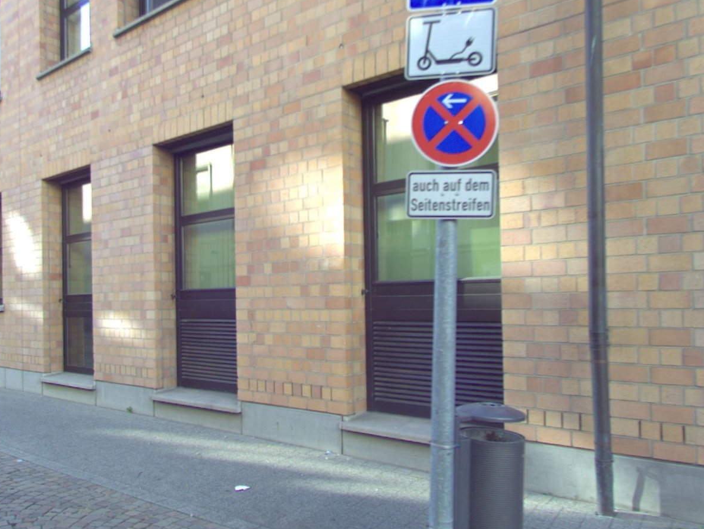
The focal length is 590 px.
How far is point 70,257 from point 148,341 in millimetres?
3180

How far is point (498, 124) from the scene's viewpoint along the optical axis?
2.99m

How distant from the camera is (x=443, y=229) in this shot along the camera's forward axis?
5907 mm

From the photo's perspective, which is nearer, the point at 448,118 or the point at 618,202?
the point at 448,118

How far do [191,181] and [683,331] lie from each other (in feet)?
19.3

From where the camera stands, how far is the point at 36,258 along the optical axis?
918 cm

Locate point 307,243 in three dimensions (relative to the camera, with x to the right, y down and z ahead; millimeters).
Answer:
(-461, -213, 6047)

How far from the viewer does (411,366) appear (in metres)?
5.79

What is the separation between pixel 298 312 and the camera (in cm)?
611

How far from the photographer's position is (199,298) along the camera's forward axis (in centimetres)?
749

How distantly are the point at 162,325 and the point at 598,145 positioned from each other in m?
5.36

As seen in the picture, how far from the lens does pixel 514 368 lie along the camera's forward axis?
16.0 ft

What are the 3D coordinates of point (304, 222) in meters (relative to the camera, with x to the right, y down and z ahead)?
(-0.50, -0.42, 6.09)

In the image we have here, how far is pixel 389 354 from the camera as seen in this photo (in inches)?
232

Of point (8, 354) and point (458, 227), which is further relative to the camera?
point (8, 354)

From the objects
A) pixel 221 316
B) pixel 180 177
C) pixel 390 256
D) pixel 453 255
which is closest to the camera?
pixel 453 255

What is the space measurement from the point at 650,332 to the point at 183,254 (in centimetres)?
538

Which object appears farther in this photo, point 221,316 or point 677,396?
point 221,316

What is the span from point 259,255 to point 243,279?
1.11m

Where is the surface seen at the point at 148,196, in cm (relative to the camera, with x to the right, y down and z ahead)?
(-268, -87, 753)

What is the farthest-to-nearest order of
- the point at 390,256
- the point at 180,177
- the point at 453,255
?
the point at 180,177
the point at 390,256
the point at 453,255

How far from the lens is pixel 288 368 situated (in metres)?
6.10

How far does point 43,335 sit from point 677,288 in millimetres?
8631
